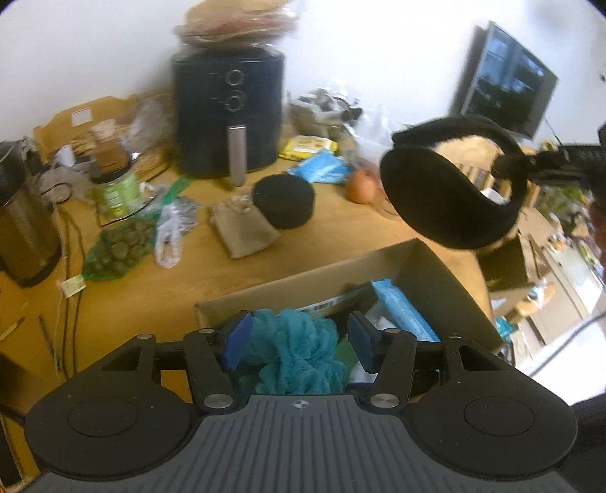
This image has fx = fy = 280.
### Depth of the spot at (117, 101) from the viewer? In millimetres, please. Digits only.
620

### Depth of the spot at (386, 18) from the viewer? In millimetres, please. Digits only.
695

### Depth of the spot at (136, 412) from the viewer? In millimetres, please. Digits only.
47

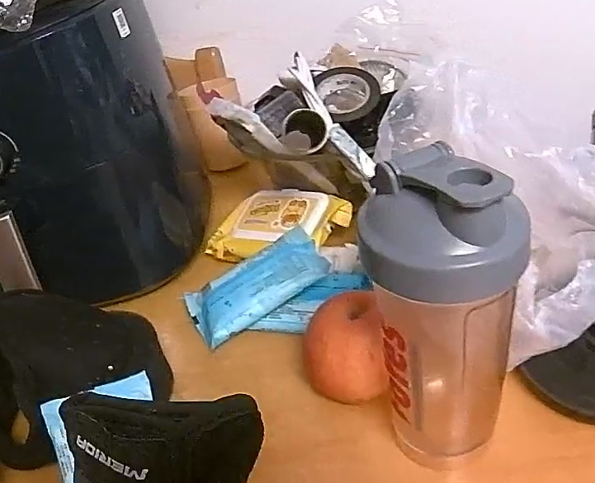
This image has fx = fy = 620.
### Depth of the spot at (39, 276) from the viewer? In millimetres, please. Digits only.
513

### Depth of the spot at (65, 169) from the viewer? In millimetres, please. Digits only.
478

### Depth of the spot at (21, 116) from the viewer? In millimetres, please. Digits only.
449

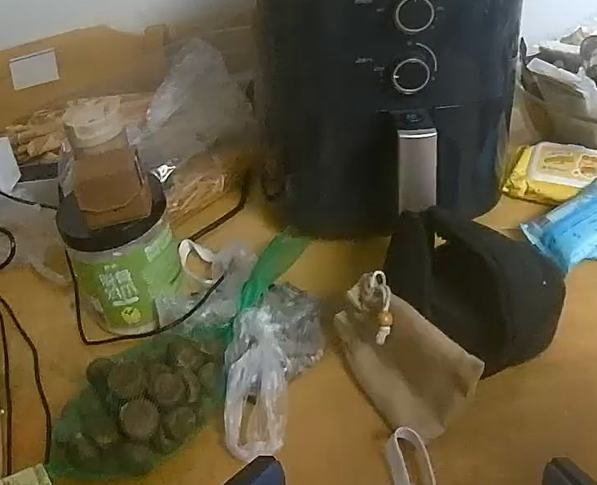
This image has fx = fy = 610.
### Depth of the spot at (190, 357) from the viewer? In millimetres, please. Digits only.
449

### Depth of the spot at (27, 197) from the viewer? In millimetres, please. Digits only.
632

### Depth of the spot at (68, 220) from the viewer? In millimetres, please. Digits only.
471

